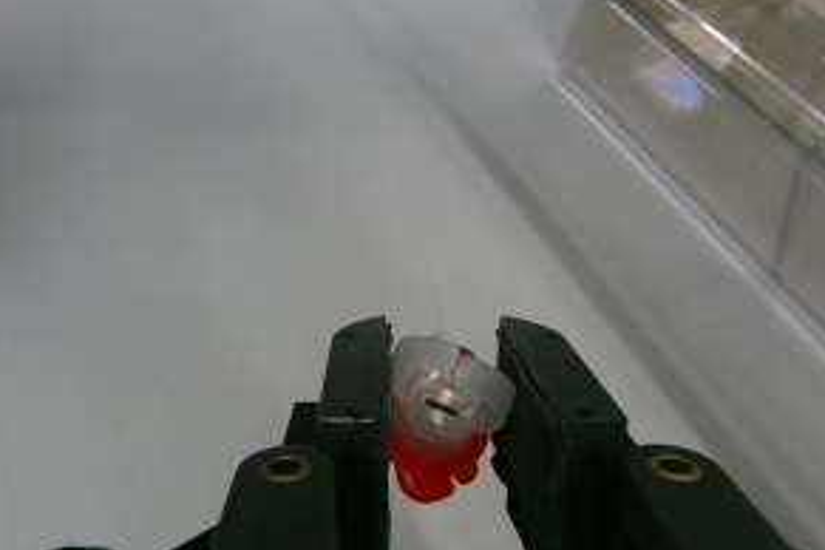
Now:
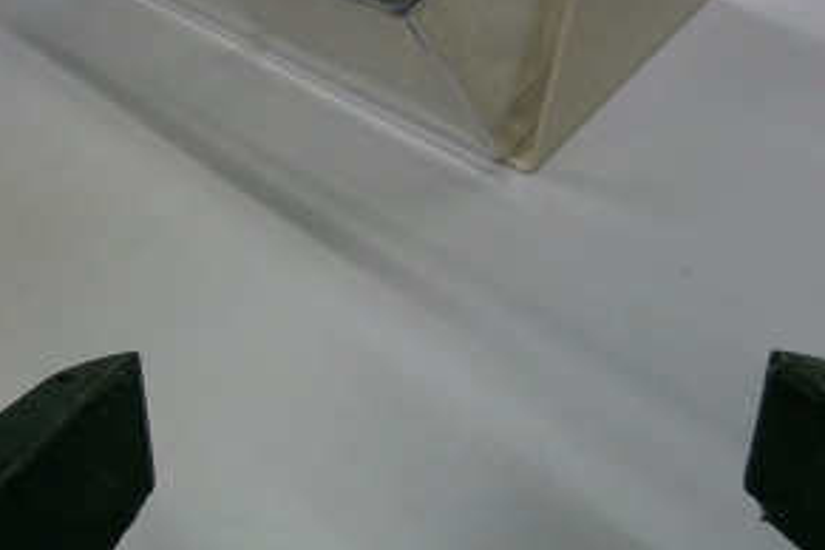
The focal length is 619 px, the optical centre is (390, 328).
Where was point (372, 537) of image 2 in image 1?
out of view
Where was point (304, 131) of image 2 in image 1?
out of view
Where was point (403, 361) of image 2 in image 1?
out of view
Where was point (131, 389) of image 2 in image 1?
on the gripper
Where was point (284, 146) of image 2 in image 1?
[808, 460]
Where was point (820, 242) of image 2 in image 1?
out of view
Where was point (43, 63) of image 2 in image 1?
[492, 193]
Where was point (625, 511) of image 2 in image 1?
out of view
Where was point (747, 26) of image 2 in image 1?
out of view
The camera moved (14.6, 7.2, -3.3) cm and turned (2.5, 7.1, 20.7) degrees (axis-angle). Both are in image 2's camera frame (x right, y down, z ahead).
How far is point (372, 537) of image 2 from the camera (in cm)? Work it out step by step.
In image 1: out of view, so can't triangulate
Depth by eye ≈ 14.7 cm
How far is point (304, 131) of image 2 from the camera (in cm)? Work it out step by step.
In image 1: out of view, so can't triangulate
Depth by eye ≈ 22.8 cm
